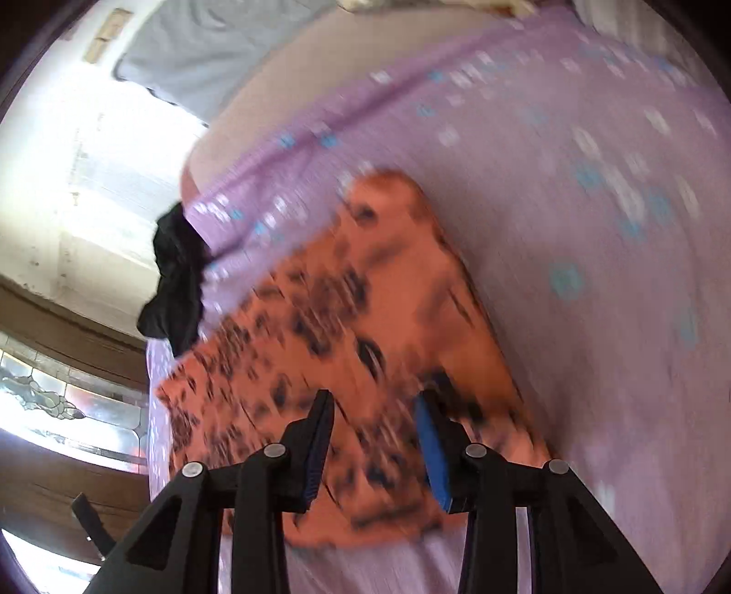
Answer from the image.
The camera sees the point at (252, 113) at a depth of 37.1 cm.
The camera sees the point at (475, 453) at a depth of 6.8 cm.
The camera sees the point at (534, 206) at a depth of 16.7 cm.
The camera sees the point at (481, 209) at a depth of 19.4 cm.
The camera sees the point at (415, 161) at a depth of 26.6 cm.
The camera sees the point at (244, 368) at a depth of 26.3 cm.
